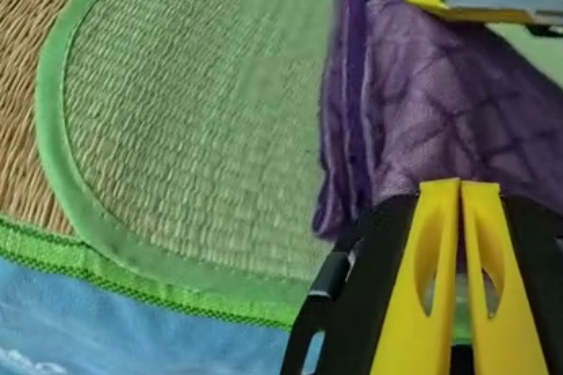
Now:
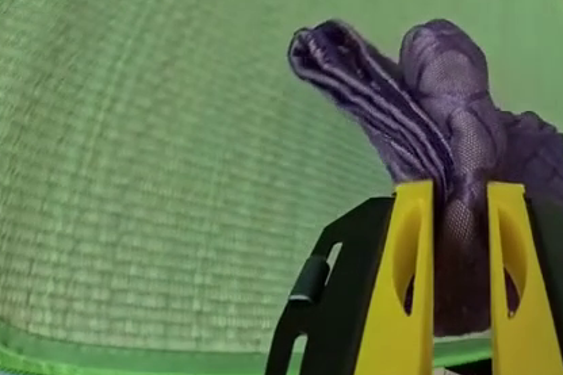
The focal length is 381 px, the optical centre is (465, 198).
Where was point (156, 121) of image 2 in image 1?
[297, 71]
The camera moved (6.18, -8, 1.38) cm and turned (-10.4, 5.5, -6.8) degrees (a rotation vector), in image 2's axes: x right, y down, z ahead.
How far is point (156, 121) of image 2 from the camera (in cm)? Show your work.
Same point in image 1: (297, 71)
Lens distortion: too large to triangulate
Depth: about 16.3 cm
